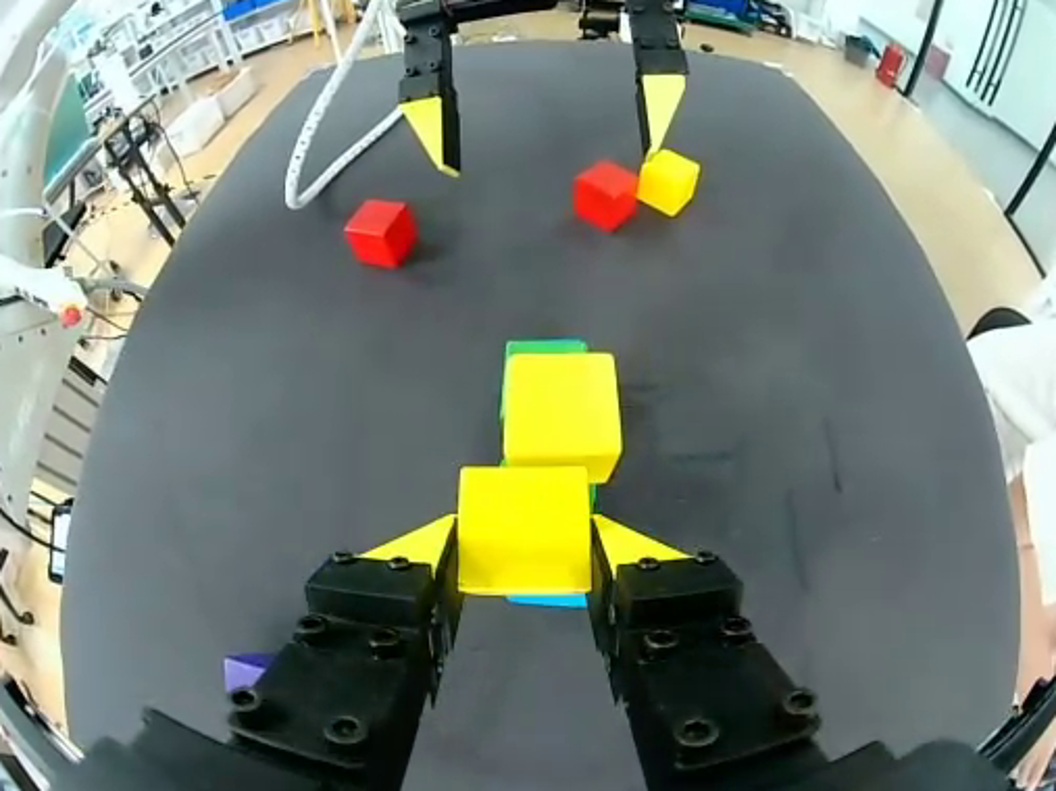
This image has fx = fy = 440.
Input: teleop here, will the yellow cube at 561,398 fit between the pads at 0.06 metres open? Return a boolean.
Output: true
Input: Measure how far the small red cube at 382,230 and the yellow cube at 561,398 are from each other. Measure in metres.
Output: Somewhere around 0.177 metres.
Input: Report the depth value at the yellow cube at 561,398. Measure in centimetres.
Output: 11.5 centimetres, roughly.
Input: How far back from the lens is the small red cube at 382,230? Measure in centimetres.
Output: About 23.6 centimetres.
